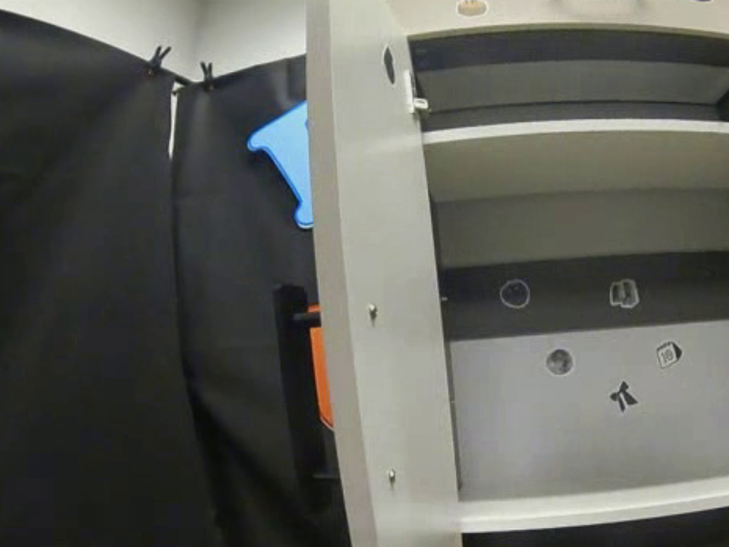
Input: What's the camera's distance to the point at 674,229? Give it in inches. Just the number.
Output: 26.2
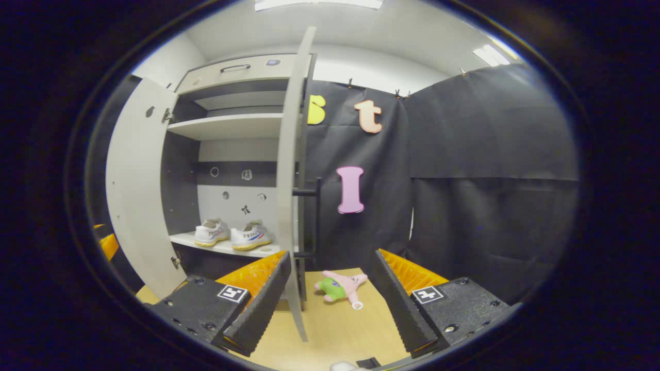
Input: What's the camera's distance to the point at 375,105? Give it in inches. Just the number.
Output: 37.4
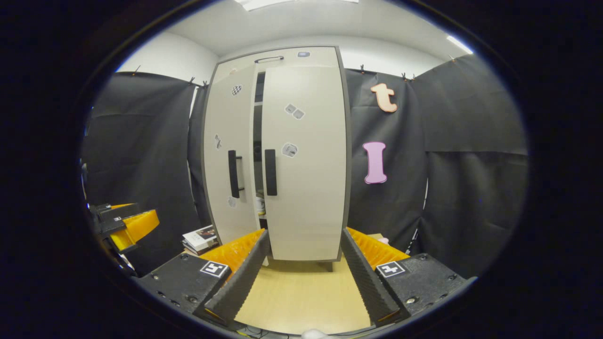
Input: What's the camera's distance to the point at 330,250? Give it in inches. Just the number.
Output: 19.2
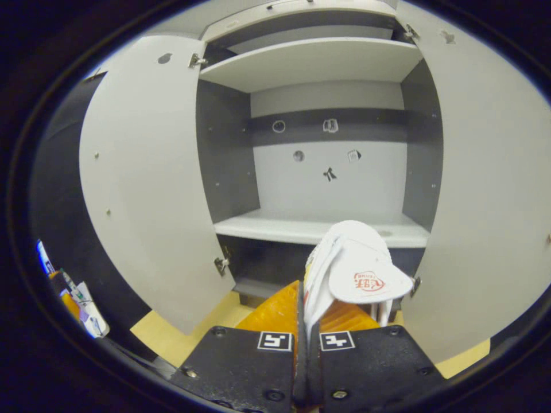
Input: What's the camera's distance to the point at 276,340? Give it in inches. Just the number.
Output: 2.5
